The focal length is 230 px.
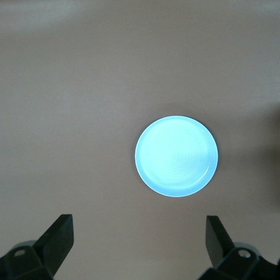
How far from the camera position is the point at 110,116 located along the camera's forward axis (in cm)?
52.9

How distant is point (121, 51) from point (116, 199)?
34.6 centimetres

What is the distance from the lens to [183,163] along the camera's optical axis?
51.2 cm

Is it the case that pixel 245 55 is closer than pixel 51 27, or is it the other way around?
pixel 245 55

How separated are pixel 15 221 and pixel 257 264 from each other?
642 millimetres

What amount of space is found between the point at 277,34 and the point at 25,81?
570 millimetres

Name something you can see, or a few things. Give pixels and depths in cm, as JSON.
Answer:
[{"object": "blue plate", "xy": [175, 155], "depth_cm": 51.2}]

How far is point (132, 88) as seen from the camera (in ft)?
1.686

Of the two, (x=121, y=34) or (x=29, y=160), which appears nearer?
(x=121, y=34)

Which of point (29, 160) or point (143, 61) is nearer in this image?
point (143, 61)

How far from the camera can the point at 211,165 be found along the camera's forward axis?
1.626ft

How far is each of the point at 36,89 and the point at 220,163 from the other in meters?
0.462

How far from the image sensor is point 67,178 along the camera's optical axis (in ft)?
1.843

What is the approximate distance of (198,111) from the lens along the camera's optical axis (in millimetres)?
500

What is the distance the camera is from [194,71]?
491 millimetres

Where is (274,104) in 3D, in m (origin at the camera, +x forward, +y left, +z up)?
(0.476, -0.294, 0.077)

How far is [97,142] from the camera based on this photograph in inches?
21.26

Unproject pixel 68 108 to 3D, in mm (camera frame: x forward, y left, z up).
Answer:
(540, 168, 73)
